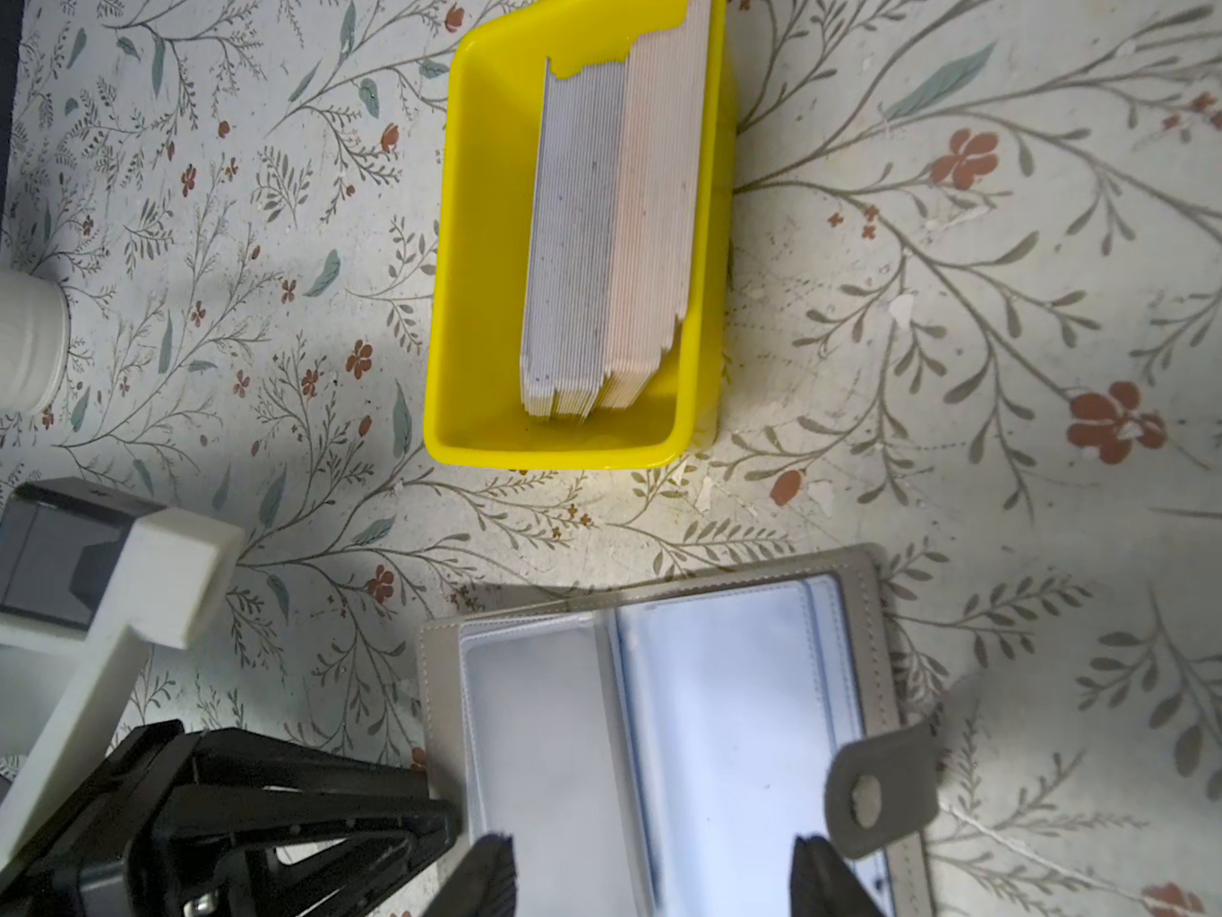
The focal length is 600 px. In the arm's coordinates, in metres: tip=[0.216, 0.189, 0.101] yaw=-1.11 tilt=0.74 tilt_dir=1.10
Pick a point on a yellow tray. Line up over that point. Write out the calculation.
Yellow tray: pixel (465, 278)
Spot straight below the gripper: (792, 747)
Gap right in the image: about -0.097 m
Gap up in the image: about 0.136 m
Image right, in the arm's axes = (cos(yaw), sin(yaw)) = (cos(-1.11), sin(-1.11)) = (0.445, -0.896)
Image up, in the arm's axes = (-sin(yaw), cos(yaw)) = (0.896, 0.445)
Move = gap right * image right + gap up * image up = -0.097 * (0.445, -0.896) + 0.136 * (0.896, 0.445) = (0.079, 0.147) m
Goal = tip + move = (0.216, 0.189) + (0.079, 0.147) = (0.295, 0.336) m
Length of the move = sqrt(0.079^2 + 0.147^2) = 0.167 m
Already lined up (within 0.02 m)? 0.167 >= 0.02, so no
